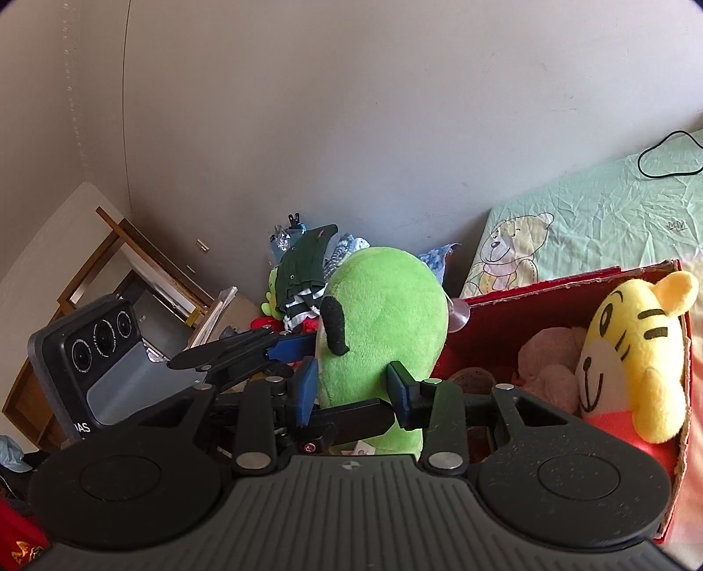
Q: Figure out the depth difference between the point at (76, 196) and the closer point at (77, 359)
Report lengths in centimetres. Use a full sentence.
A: The point at (76, 196) is more remote from the camera than the point at (77, 359) by 177.2 cm.
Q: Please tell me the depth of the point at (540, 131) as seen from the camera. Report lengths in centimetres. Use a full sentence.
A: Measured from the camera, the point at (540, 131) is 48.4 cm away.
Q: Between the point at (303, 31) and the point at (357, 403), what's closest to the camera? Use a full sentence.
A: For the point at (303, 31) versus the point at (357, 403), closer to the camera is the point at (357, 403).
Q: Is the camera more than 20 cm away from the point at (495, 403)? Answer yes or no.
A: No
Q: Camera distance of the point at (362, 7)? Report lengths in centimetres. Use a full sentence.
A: Along the camera's viewing axis, the point at (362, 7) is 44.4 cm out.
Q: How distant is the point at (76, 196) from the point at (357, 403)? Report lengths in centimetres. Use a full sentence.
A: The distance of the point at (357, 403) from the point at (76, 196) is about 296.1 cm.
